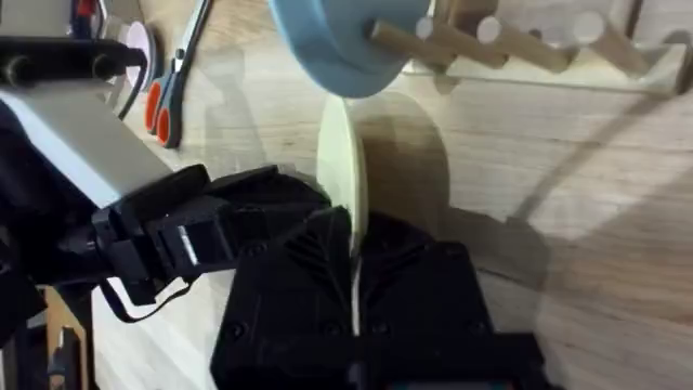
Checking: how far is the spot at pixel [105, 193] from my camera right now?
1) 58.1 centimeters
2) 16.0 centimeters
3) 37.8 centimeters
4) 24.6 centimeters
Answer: 4
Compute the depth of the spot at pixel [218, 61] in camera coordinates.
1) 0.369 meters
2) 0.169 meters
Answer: 1
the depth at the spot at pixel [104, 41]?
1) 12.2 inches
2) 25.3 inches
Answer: 1
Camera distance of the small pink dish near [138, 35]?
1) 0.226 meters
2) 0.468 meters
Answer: 2
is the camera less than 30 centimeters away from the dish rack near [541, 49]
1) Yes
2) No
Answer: 1
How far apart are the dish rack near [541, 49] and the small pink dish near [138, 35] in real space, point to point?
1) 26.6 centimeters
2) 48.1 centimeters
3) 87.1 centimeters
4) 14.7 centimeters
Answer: 2
